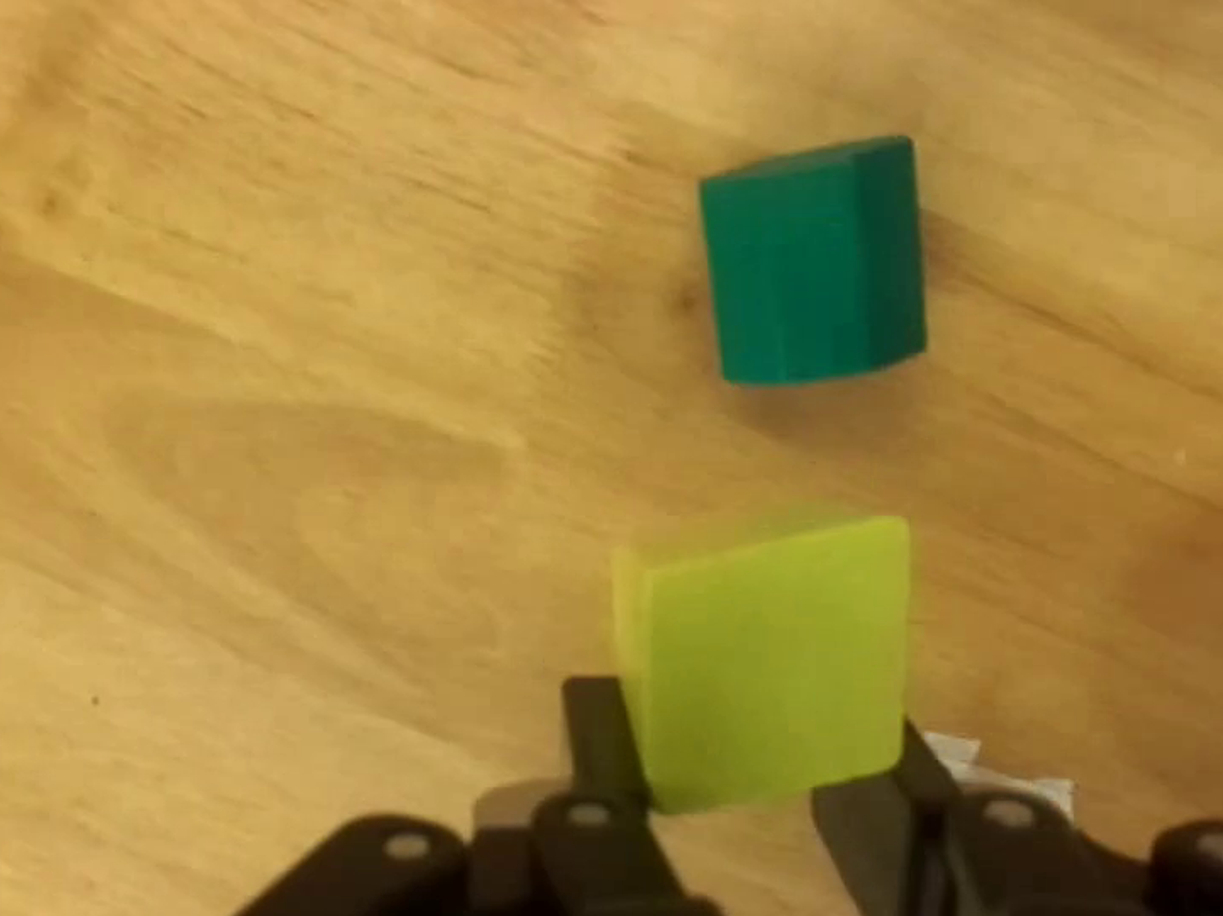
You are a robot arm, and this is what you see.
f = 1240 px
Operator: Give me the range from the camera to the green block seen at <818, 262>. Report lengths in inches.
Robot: 8.5 inches
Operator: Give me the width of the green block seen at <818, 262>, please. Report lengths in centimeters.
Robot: 3.8 centimeters
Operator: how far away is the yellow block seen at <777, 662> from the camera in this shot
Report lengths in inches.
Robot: 5.7 inches
